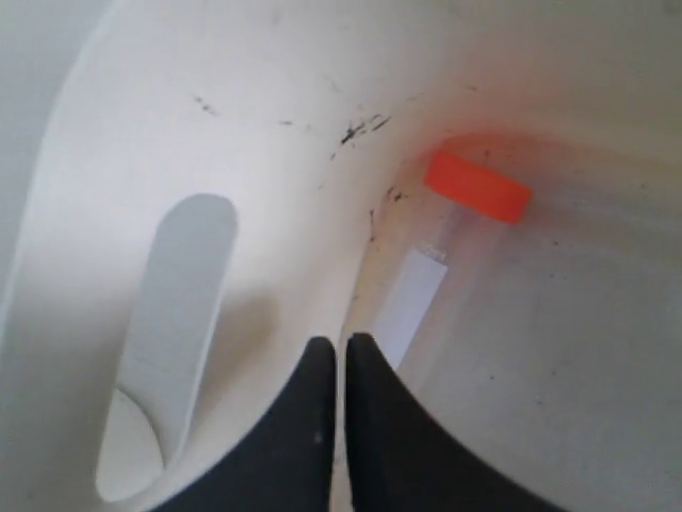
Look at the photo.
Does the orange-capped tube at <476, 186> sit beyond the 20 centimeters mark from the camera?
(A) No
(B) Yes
(A) No
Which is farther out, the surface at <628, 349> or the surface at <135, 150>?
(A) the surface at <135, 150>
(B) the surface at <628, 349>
(B) the surface at <628, 349>
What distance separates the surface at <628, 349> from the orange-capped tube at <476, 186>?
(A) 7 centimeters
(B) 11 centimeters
(A) 7 centimeters
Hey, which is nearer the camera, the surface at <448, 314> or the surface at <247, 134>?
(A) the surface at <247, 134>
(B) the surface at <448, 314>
(A) the surface at <247, 134>
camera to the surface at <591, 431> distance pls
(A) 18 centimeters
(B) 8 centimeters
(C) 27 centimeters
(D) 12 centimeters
(A) 18 centimeters
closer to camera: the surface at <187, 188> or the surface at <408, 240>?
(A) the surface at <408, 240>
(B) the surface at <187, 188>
(B) the surface at <187, 188>
